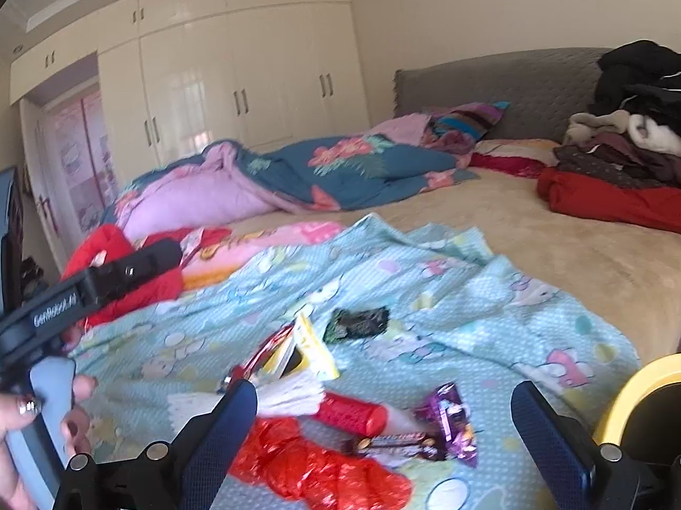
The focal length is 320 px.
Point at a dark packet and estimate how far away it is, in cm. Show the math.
Position in the image: (358, 321)
Edges: (325, 327), (387, 324)
Size in the image = sqrt((387 - 325)**2 + (327 - 324)**2) = 62 px
Actual size ~ 7.7 cm
Distance from the camera = focal length * actual size / size in the image = 320 * 7.7 / 62 = 39.7 cm
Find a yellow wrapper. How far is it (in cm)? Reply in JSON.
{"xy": [308, 345], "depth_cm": 31.6}
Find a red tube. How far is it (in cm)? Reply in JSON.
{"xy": [352, 415], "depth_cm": 24.6}
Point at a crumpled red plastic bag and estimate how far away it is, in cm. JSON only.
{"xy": [329, 475], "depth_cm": 19.6}
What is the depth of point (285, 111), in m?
2.406
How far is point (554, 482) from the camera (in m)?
0.072
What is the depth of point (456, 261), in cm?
49.2
